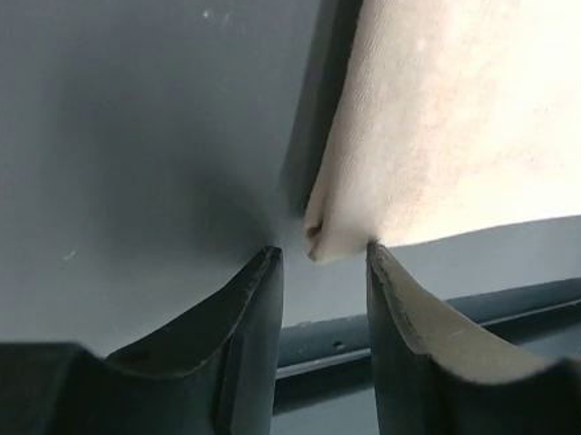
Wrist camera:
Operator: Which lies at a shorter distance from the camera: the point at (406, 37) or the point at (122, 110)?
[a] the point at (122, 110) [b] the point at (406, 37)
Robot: [a]
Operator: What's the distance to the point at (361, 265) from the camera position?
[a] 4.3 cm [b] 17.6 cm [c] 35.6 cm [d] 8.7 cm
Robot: [b]
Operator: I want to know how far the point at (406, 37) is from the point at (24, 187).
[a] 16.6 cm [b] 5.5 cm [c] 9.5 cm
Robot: [c]
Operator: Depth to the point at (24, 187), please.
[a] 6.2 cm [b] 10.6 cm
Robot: [b]
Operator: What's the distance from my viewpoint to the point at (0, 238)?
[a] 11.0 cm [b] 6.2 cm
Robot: [a]
